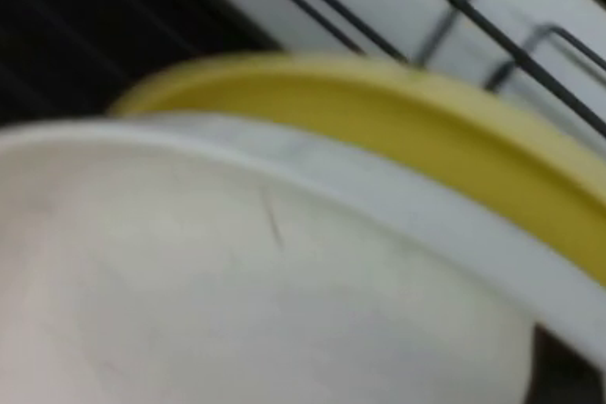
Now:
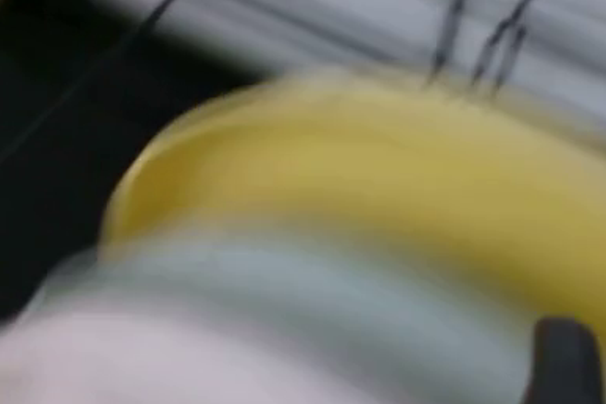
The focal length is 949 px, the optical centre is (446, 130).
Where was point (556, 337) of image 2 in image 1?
on the gripper
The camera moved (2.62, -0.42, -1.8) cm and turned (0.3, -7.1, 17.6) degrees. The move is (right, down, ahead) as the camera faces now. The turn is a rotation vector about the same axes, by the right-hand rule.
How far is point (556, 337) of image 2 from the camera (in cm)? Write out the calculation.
In image 1: it moves with the camera, so can't triangulate
Depth ≈ 10.8 cm
